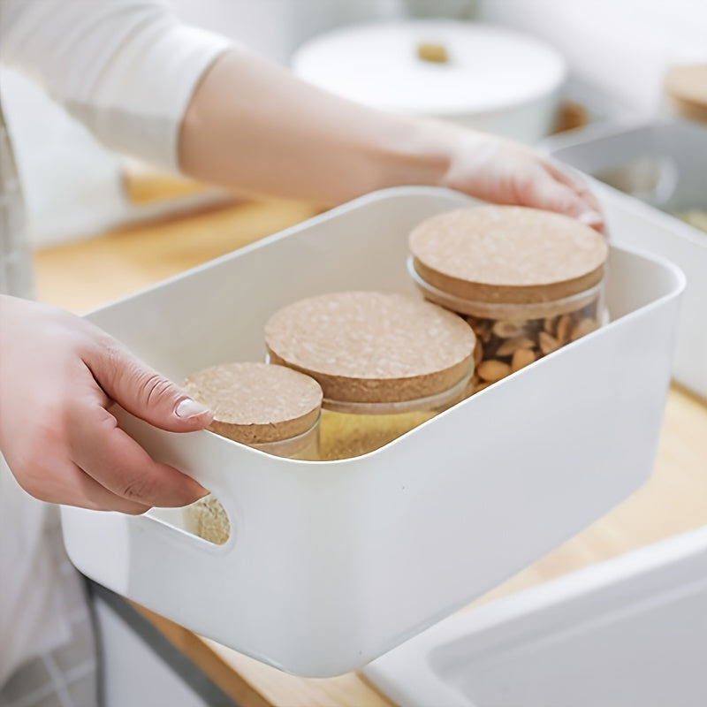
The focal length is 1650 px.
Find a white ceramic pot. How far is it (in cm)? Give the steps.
Pixel: (443, 88)
Edge pixels: (294, 54), (559, 88)
Size in pixels = sqrt((559 - 294)**2 + (88 - 54)**2) = 267 px
Real size ~ 19.7 cm
Depth = focal length * real size / size in pixels = 1650 * 19.7 / 267 = 121.7 cm
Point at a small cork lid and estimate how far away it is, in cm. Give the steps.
Pixel: (373, 345)
Edge pixels: (265, 334), (472, 355)
Size in pixels = sqrt((472 - 265)**2 + (355 - 334)**2) = 208 px
Real size ~ 9.4 cm
Depth = focal length * real size / size in pixels = 1650 * 9.4 / 208 = 74.6 cm
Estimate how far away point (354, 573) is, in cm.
65.7
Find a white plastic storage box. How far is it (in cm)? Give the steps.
Pixel: (393, 497)
Edge pixels: (66, 545), (667, 368)
Size in pixels = sqrt((667 - 66)**2 + (545 - 368)**2) = 627 px
Real size ~ 26.9 cm
Depth = focal length * real size / size in pixels = 1650 * 26.9 / 627 = 70.8 cm
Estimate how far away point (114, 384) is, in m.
0.663
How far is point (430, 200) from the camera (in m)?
0.879
